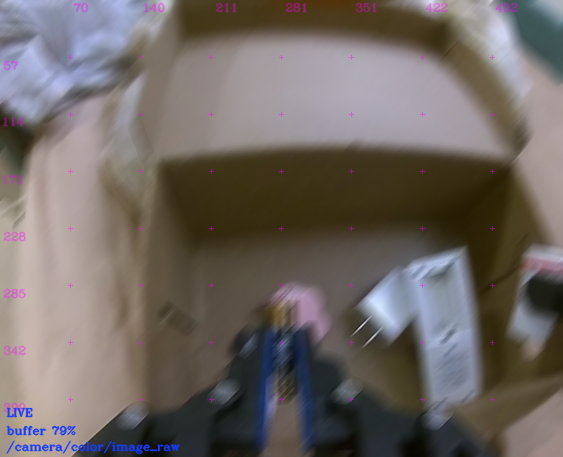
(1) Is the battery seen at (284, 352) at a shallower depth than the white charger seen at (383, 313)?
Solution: Yes.
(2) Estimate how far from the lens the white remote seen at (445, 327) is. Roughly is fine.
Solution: Around 19 cm.
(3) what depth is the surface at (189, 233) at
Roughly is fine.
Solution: Around 24 cm.
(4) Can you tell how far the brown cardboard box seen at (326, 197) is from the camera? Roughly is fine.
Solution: Around 22 cm.
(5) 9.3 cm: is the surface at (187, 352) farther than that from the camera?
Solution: Yes.
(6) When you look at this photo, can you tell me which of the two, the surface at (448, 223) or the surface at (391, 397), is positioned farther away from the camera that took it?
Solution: The surface at (448, 223).
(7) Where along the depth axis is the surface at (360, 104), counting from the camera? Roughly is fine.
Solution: Around 20 cm.
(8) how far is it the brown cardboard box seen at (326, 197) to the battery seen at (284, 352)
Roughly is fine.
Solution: Around 14 cm.
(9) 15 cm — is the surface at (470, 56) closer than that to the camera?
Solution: No.
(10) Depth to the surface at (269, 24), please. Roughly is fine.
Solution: Around 25 cm.
